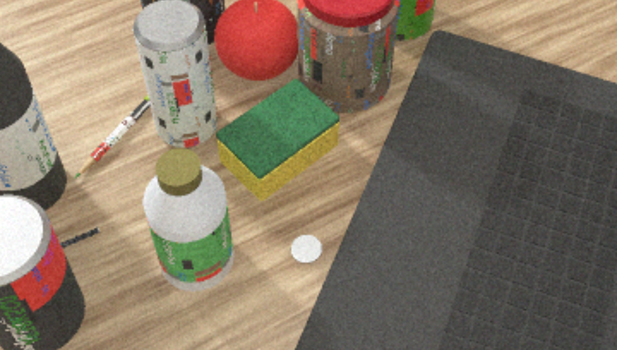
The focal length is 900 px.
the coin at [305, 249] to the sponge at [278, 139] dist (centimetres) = 9.0
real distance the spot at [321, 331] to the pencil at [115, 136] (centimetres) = 24.7
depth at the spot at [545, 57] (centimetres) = 82.9
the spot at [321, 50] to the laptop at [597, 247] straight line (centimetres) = 27.2
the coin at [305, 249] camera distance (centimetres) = 72.1
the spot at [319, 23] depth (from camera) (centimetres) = 70.4
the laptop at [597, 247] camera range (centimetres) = 70.7
